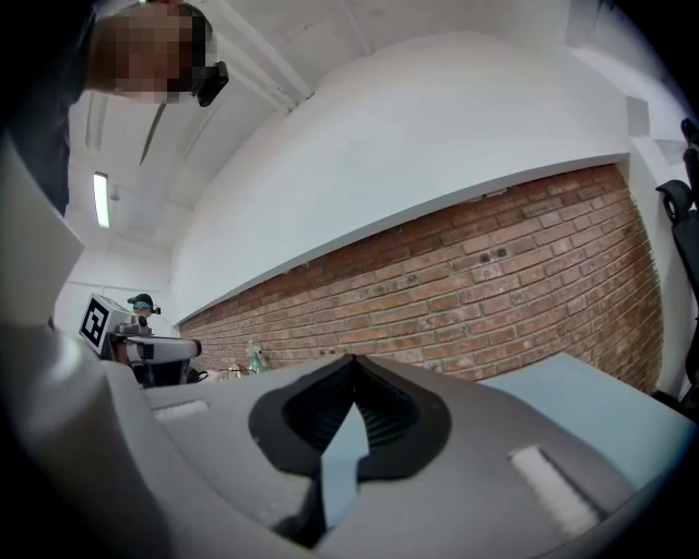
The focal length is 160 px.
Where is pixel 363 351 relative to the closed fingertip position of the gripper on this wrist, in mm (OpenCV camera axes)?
(49, 264, 555)

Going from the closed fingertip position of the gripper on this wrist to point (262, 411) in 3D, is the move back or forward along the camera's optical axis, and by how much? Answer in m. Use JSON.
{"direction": "back", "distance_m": 0.062}

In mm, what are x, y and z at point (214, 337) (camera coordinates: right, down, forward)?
(-1395, 623, 1319)

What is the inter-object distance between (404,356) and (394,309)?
188 mm

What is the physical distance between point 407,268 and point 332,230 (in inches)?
12.87

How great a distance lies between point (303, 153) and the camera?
781 mm

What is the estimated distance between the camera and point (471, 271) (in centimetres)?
51.8

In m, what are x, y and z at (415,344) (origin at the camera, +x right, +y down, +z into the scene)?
(0.235, 0.258, 0.575)

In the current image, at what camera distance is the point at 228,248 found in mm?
1009

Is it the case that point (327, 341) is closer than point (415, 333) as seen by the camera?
No

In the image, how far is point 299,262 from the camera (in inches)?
30.52

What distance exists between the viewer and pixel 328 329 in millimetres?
746

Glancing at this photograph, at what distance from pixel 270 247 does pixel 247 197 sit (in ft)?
1.839

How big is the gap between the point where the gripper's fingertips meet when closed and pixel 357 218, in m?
0.547

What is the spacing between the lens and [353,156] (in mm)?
627

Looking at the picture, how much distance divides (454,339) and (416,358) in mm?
159

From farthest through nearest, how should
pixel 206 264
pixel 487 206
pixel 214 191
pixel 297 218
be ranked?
pixel 214 191
pixel 206 264
pixel 297 218
pixel 487 206

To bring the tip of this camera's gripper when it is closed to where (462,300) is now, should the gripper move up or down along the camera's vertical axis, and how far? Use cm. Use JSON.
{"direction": "down", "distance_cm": 3.5}

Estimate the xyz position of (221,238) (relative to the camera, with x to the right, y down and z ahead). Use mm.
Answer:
(-1056, -301, 1099)

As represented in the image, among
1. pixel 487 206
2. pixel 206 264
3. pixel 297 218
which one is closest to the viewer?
pixel 487 206

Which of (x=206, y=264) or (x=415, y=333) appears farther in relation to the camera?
(x=206, y=264)

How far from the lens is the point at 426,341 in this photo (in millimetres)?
559

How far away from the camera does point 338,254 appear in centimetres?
76.4

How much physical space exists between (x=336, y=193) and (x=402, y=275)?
0.427m

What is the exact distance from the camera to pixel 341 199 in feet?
2.055

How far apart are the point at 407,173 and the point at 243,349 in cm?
148.6

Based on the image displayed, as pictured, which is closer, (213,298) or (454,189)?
(454,189)
